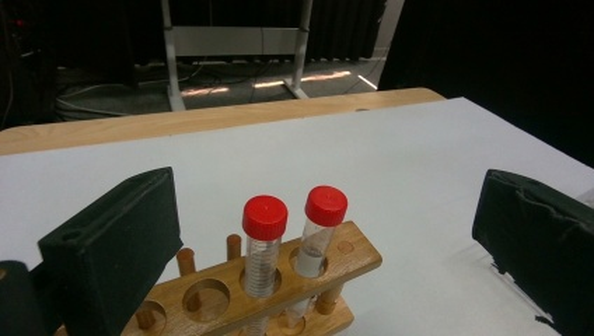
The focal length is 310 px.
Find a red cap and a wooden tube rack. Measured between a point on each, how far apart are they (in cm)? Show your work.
Red cap: at (265, 209), depth: about 14.1 cm
Wooden tube rack: at (230, 310), depth: about 15.0 cm
Gap in the image plane: about 5.4 cm
Depth gap = 15.0 - 14.1 = 0.9 cm
Distance = sqrt(gap in the image plane^2 + depth gap^2) = sqrt(5.4^2 + 0.9^2) = 5.5 cm
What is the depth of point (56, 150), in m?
0.346
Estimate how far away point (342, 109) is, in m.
0.576
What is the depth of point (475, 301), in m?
0.270
